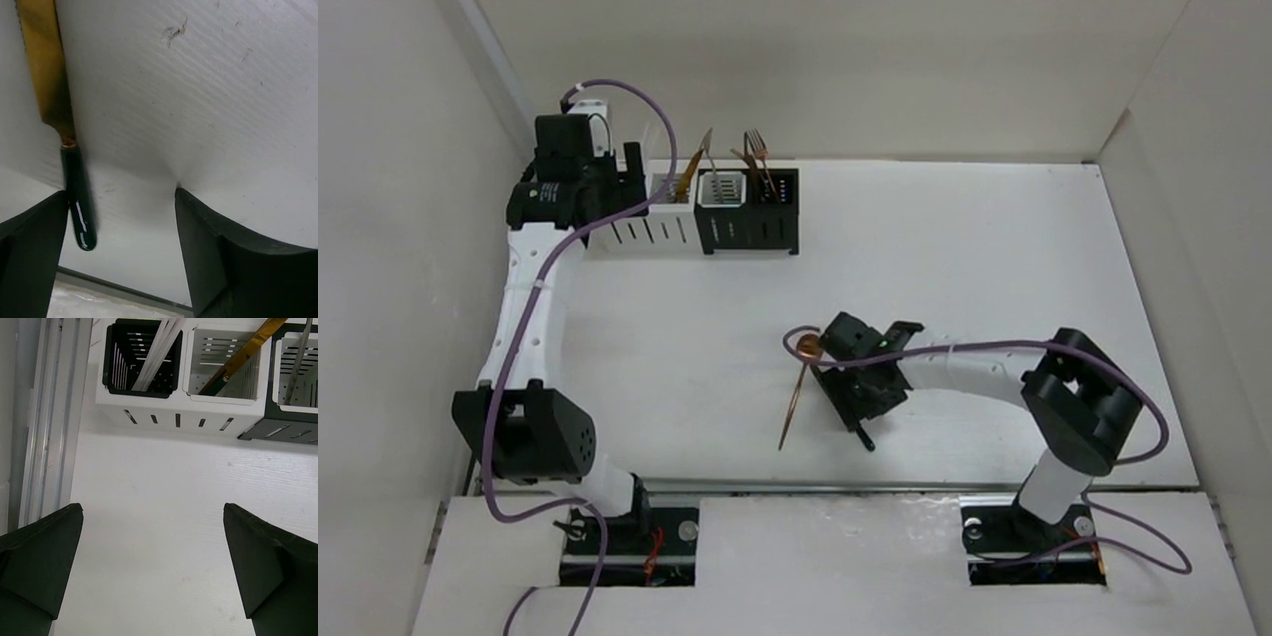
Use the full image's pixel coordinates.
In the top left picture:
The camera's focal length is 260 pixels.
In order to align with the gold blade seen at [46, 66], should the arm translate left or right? left
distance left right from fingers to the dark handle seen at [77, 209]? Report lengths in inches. My estimate is 1.0 in to the left.
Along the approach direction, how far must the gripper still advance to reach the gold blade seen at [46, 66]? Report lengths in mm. 13 mm forward.
